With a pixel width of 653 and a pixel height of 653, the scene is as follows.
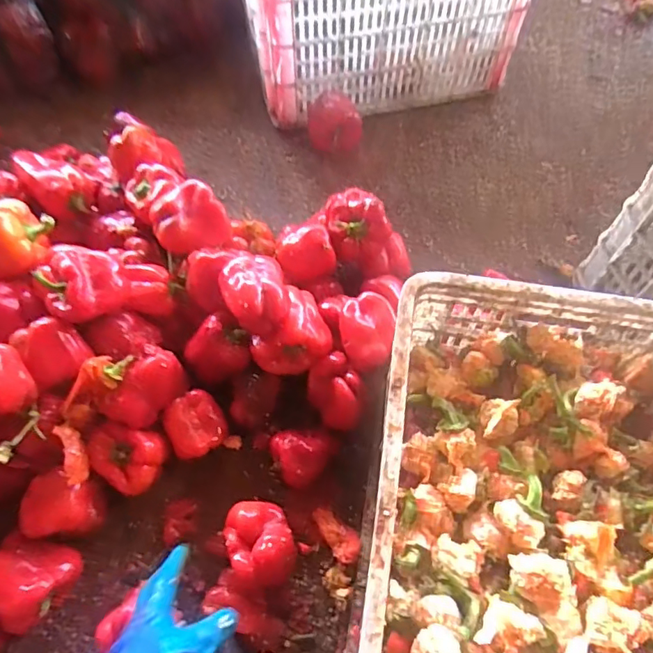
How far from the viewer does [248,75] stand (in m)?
1.09

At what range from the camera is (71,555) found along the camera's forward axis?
0.65 m

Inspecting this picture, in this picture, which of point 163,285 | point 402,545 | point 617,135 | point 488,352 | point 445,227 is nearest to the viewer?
point 402,545

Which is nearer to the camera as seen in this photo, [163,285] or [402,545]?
[402,545]

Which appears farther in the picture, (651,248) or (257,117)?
(257,117)

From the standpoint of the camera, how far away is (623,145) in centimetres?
103.1

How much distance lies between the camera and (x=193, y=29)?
110.5cm

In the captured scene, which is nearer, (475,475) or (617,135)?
(475,475)

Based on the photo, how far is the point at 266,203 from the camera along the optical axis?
0.99 metres

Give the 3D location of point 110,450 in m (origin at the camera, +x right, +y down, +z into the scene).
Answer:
(-0.275, 0.158, 0.671)

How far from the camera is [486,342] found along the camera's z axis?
602mm

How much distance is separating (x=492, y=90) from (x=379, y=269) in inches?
22.44

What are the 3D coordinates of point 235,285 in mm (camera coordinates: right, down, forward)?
(-116, -52, 674)

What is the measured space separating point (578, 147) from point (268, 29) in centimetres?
63.2

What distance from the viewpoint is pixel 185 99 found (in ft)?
3.68

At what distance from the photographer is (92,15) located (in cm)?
111.2

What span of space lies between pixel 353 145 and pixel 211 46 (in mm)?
381

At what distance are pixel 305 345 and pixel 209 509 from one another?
259mm

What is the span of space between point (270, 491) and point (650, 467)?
0.45m

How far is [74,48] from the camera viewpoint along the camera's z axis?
1.13m

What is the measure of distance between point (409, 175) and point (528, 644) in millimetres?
792

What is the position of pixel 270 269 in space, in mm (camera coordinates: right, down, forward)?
(-74, -75, 699)

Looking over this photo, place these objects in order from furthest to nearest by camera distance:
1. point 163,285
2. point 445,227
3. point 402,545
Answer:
point 445,227 → point 163,285 → point 402,545
